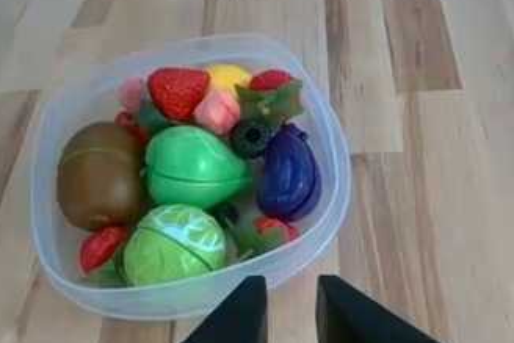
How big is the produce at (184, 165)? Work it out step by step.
Physical size ≈ 6.0 cm
Edge pixels: (144, 161), (250, 172)
Size in pixels = √((250 - 144)² + (172 - 161)²) = 107 px
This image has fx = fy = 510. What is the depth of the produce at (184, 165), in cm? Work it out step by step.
Distance from the camera = focal length · physical size / size in pixels = 510 · 6.0 / 107 = 28.6 cm
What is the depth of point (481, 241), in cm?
27.9
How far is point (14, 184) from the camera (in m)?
0.35
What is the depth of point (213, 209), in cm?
28.7
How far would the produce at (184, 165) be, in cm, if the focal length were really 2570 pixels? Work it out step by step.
Distance from the camera = focal length · physical size / size in pixels = 2570 · 6.0 / 107 = 144.1 cm
